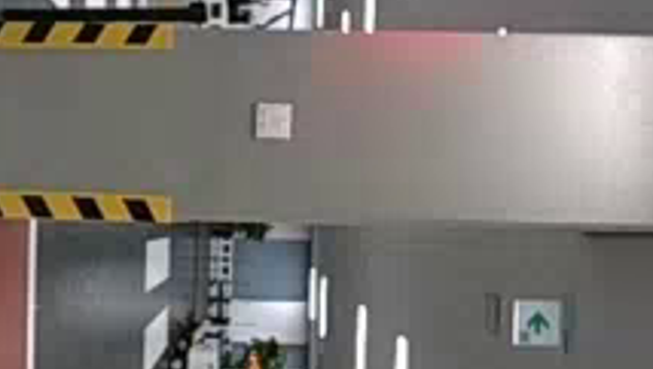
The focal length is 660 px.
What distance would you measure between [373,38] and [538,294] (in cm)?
204.0

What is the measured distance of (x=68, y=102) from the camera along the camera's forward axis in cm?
231.2

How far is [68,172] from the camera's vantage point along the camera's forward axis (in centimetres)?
229.4

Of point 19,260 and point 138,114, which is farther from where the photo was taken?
point 19,260

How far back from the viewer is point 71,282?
13.089 feet

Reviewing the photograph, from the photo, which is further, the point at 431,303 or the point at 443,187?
the point at 431,303

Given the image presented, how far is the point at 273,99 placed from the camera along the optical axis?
2395mm

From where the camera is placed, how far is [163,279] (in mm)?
8000

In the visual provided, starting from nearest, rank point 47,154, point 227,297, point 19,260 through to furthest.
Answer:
point 47,154
point 19,260
point 227,297

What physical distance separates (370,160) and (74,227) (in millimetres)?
2412

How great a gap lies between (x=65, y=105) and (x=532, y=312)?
241.7 cm

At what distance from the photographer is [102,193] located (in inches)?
90.64

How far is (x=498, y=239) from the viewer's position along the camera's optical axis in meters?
4.46

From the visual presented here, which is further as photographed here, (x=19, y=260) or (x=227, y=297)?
(x=227, y=297)

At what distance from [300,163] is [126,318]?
13.275ft

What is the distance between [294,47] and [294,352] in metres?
9.93

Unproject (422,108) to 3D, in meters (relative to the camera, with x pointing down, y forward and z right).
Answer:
(-0.267, 2.449, 0.329)

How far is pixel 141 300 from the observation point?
21.447 ft

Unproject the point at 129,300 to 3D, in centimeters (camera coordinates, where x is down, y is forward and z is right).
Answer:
(108.0, 591.3, -183.4)

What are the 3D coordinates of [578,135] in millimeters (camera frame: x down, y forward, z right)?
(-166, 2499, 871)

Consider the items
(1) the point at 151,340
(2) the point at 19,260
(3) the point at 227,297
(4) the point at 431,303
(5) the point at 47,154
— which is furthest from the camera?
(3) the point at 227,297

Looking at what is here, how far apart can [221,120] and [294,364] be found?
32.521ft

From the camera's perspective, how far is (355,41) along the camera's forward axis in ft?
8.02
